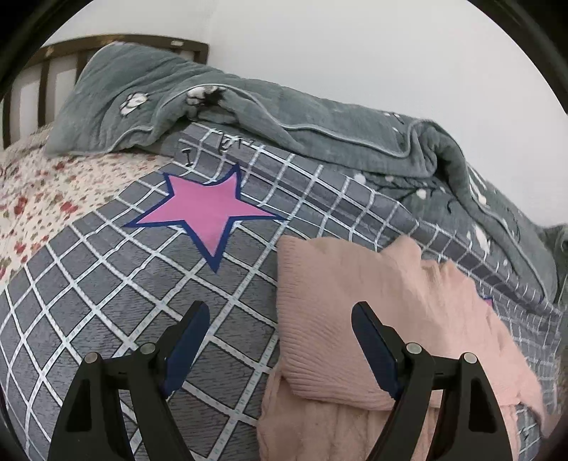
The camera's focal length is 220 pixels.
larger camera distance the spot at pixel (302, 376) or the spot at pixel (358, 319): The spot at pixel (302, 376).
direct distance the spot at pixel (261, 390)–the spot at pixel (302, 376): 0.028 m.
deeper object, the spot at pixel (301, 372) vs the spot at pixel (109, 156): The spot at pixel (109, 156).
